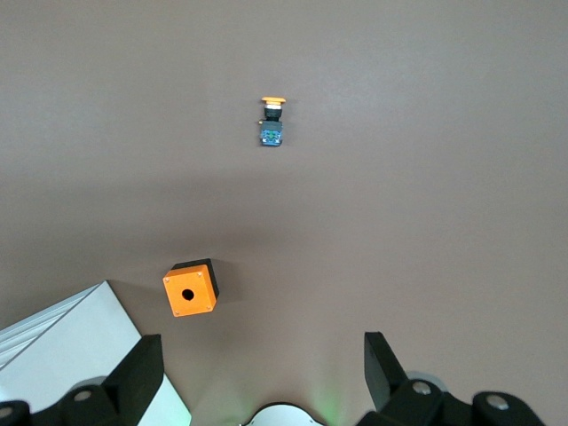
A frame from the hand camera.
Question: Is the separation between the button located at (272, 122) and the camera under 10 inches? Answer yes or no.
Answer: no

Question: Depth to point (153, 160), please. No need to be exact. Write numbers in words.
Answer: twenty-four inches

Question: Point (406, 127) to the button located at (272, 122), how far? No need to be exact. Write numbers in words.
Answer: nine inches

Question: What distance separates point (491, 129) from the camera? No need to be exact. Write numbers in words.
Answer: twenty-three inches

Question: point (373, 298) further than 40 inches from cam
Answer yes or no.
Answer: no

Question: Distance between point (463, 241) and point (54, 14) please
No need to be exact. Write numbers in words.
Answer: thirty-two inches

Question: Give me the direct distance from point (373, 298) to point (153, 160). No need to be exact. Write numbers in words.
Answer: nineteen inches

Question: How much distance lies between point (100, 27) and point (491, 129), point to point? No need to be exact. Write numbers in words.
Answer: twenty-six inches

